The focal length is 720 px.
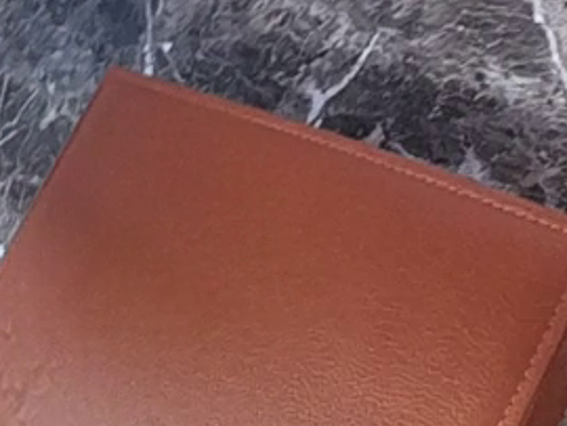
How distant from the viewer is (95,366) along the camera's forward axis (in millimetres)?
261

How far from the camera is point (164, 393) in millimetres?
243

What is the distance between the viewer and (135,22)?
45.8cm

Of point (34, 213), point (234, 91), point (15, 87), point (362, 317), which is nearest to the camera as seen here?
point (362, 317)

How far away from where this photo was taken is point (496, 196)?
0.216 meters

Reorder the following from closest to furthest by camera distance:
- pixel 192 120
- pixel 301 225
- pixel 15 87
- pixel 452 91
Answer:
pixel 301 225 → pixel 192 120 → pixel 452 91 → pixel 15 87

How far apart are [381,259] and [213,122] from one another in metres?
0.093

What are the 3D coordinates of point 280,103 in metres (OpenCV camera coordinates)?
(-0.001, -0.058, 0.378)

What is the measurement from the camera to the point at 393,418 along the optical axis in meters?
0.204

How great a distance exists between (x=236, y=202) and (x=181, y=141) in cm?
4.1

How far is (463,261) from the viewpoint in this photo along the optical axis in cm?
21.2

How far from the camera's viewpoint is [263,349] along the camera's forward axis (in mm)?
232

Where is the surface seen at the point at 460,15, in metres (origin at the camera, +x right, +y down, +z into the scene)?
(0.090, -0.098, 0.345)

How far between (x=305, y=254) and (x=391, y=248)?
3.0 centimetres

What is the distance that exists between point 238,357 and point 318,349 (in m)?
0.029

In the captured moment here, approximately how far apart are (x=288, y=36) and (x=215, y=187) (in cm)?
15.8

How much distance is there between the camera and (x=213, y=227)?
258mm

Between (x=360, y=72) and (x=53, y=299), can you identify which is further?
(x=360, y=72)

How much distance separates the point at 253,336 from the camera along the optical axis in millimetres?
235

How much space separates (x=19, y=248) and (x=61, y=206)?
0.094ft

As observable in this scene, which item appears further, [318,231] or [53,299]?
[53,299]

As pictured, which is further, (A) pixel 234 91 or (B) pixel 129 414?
(A) pixel 234 91

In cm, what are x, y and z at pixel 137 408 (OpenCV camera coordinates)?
(-5.1, 6.9, 24.6)
